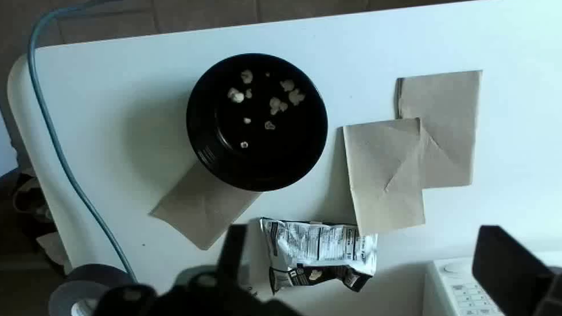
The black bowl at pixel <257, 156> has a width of 174 millimetres.
